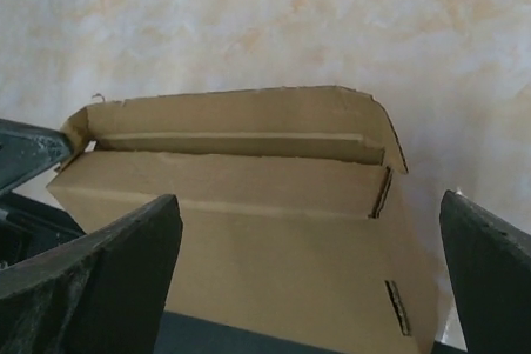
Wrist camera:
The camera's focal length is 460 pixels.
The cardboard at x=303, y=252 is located 62 mm from the end effector's fingertips.
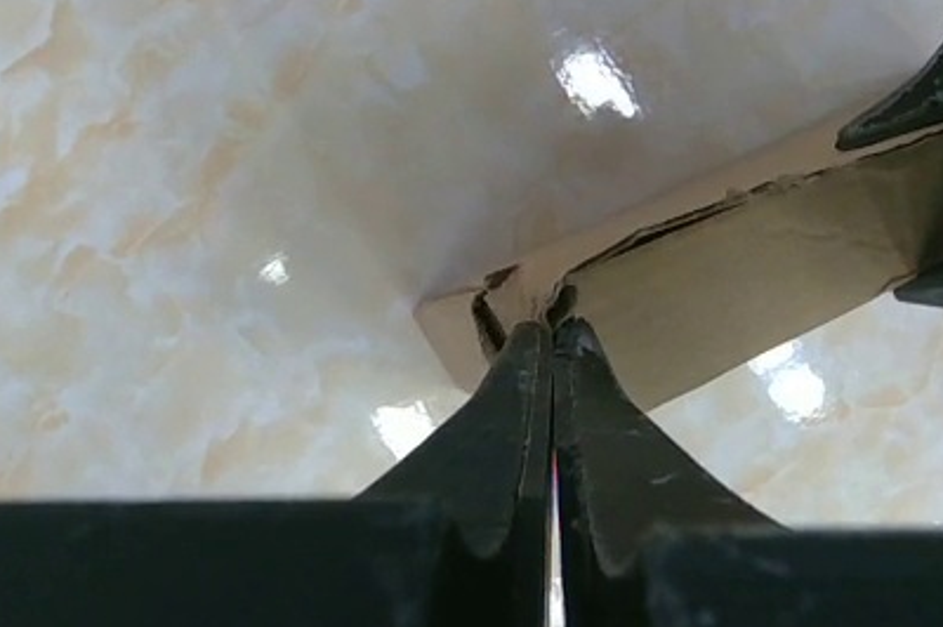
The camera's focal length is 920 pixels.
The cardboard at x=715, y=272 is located 36 mm from the end effector's fingertips.
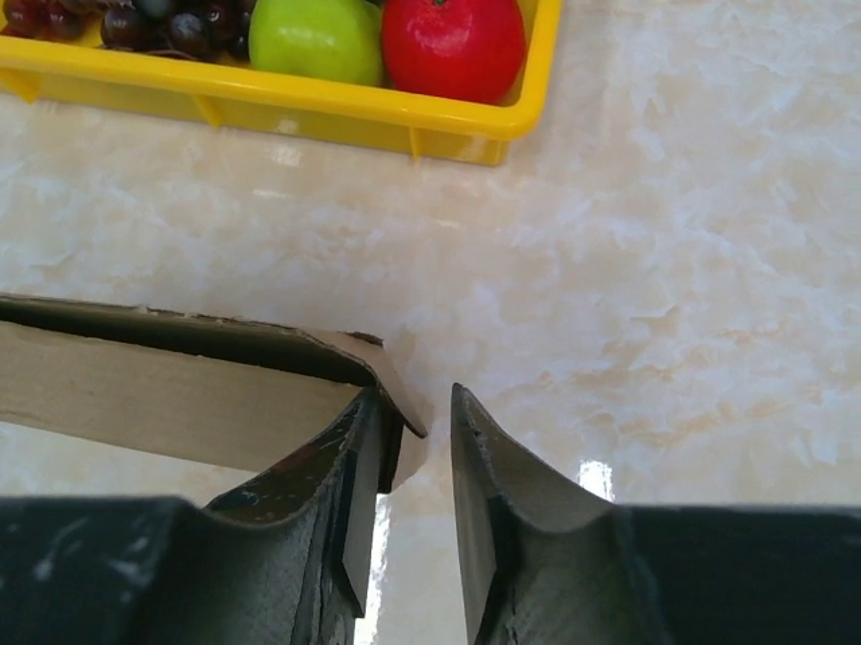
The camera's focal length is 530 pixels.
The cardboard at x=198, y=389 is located 64 mm from the end effector's fingertips.
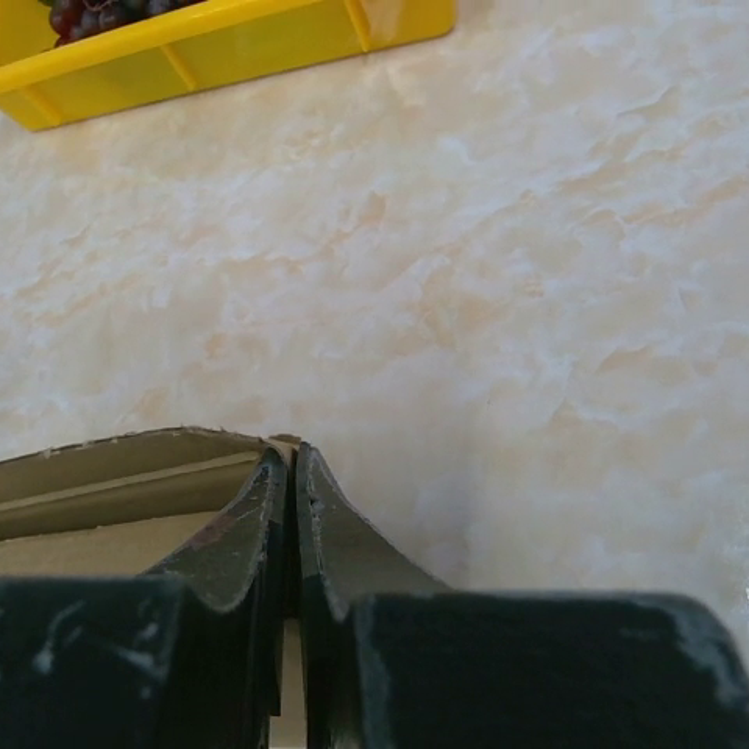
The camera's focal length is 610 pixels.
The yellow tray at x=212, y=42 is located 321 mm from the end effector's fingertips.
